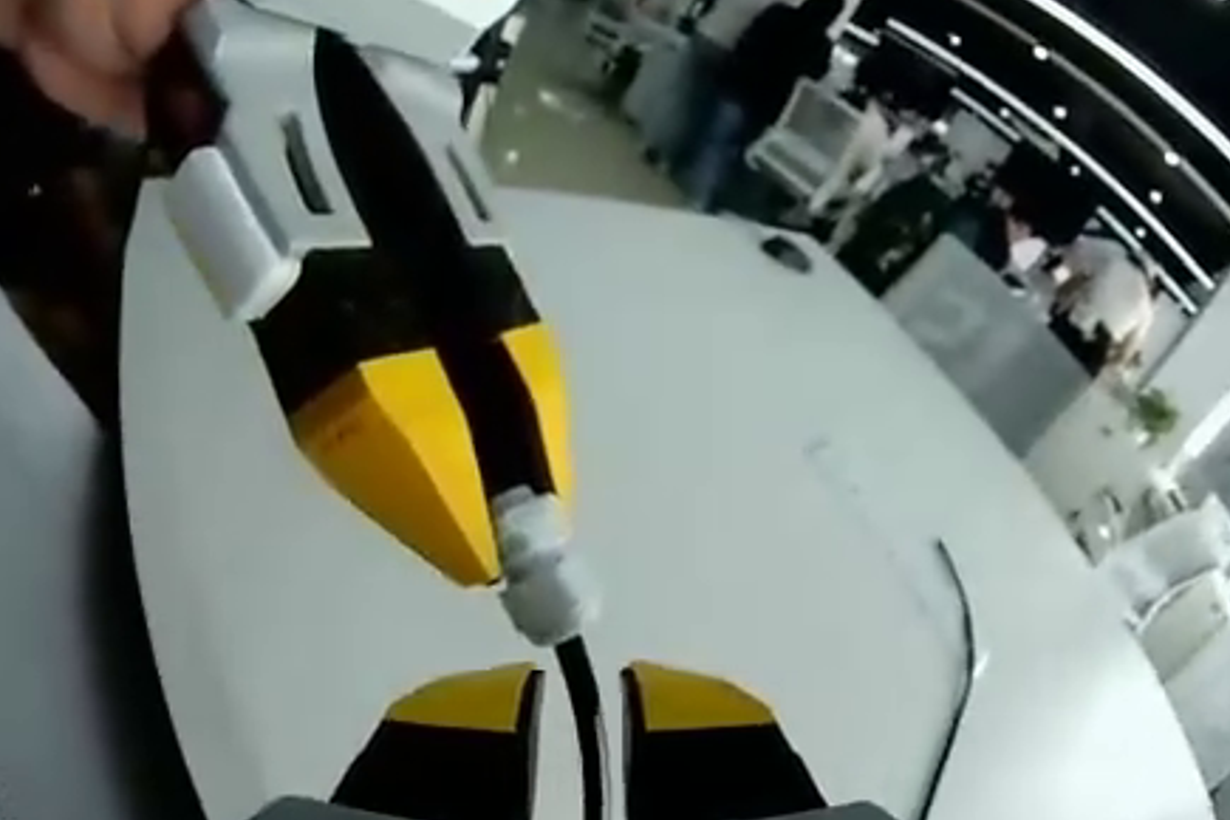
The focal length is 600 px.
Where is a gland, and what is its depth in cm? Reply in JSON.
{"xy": [547, 569], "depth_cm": 11.0}
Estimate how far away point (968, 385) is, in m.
0.939
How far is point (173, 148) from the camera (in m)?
0.091
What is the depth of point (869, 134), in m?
2.506
